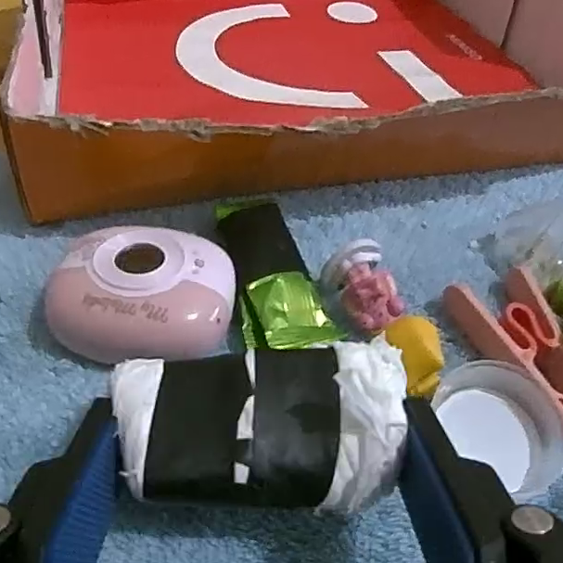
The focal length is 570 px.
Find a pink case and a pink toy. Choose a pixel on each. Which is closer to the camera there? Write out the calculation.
Pink case: pixel (144, 295), depth ≈ 14.2 cm
Pink toy: pixel (366, 281), depth ≈ 16.2 cm
Comparison: 14.2 < 16.2
Closer: pink case
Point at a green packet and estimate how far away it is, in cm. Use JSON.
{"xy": [278, 286], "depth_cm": 16.3}
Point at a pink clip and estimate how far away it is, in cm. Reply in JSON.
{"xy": [529, 337], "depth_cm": 15.4}
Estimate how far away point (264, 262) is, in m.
0.17
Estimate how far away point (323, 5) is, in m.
0.34
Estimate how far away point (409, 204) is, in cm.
20.9
